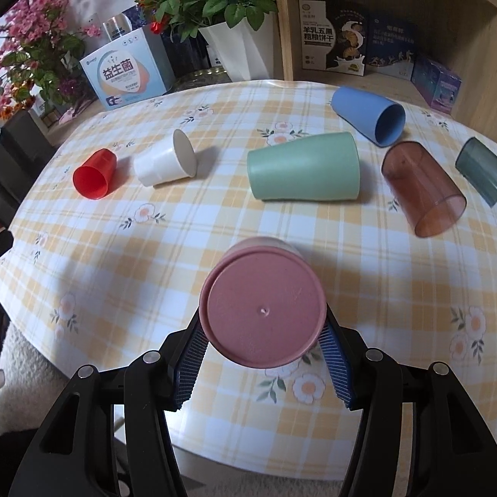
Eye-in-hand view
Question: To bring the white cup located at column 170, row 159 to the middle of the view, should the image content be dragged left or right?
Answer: right

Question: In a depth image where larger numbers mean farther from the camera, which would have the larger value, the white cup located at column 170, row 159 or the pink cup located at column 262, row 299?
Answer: the white cup

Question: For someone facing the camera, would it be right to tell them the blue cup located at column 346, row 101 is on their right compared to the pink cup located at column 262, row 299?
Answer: no

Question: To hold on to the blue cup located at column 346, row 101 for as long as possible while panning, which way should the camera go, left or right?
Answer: right

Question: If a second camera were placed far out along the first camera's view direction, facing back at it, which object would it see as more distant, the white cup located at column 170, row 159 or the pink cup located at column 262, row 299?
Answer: the pink cup

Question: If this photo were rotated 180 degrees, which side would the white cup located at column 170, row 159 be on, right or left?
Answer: right

